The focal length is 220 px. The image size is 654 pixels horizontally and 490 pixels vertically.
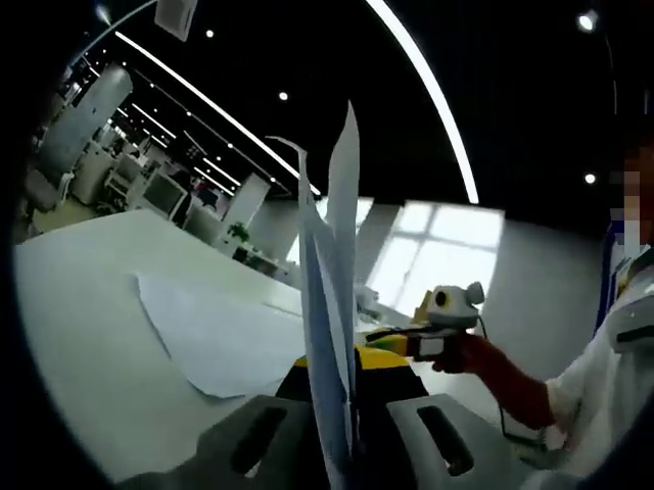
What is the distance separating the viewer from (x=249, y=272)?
2.879 ft

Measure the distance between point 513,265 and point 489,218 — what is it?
0.786 meters

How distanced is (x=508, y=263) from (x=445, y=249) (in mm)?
934

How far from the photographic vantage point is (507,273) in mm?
2077

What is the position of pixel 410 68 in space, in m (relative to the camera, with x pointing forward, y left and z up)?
(1.653, -0.673, 1.891)

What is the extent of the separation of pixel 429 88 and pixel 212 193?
5760mm

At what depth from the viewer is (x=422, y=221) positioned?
10.536ft

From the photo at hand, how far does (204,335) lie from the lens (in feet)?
0.603

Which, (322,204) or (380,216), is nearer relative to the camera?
(380,216)

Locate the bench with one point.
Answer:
[92, 306]

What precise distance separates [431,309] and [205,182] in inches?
277.27

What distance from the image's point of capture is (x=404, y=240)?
3235 millimetres

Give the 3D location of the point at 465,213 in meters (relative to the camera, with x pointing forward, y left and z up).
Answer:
(2.809, -1.734, 0.466)

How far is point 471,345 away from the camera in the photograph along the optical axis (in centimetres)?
25.8

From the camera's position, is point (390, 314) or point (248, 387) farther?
point (390, 314)

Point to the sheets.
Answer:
(329,306)

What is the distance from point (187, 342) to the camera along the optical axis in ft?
0.486

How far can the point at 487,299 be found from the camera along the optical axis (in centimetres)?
210.4

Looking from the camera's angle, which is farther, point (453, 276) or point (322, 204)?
point (322, 204)
